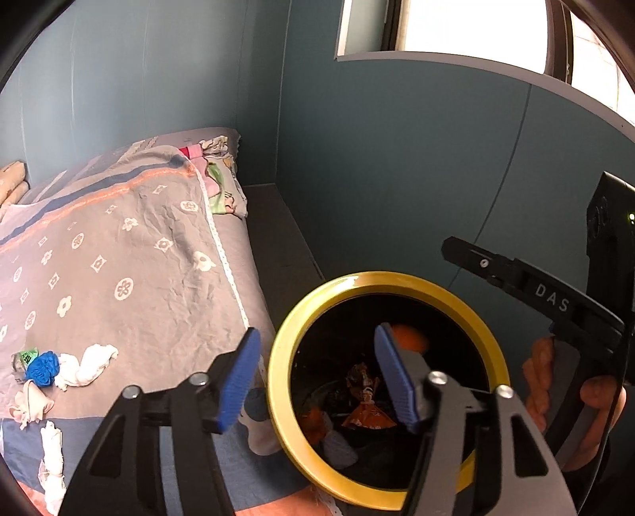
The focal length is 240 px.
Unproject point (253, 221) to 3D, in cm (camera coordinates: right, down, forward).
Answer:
(-36.6, -27.3, 132.9)

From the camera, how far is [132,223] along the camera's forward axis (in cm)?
41.6

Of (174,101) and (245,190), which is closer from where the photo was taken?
(174,101)

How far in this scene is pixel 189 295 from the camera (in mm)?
319

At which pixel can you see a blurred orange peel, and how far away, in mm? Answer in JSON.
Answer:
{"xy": [410, 337], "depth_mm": 323}

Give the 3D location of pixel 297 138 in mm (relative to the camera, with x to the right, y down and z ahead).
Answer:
(-101, -662, 1101)

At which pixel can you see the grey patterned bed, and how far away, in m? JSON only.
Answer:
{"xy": [130, 255], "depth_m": 0.365}

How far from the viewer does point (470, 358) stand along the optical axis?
25.6 centimetres

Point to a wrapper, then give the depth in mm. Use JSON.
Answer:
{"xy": [366, 405], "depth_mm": 343}

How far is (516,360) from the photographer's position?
10.73 inches

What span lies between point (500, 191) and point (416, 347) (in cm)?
26.6

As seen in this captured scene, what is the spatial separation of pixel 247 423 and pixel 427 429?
0.704 ft

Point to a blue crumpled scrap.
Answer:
[41, 366]

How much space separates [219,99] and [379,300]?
1.54 meters

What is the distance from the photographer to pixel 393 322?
1.067 feet

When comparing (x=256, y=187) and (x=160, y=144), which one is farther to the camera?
(x=256, y=187)

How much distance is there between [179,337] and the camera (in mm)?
270

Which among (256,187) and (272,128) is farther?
(256,187)

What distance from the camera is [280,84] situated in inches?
47.49

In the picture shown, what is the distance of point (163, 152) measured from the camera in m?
0.62

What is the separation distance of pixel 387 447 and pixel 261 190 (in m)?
1.63

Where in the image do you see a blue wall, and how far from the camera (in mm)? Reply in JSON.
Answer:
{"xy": [396, 178], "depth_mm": 507}
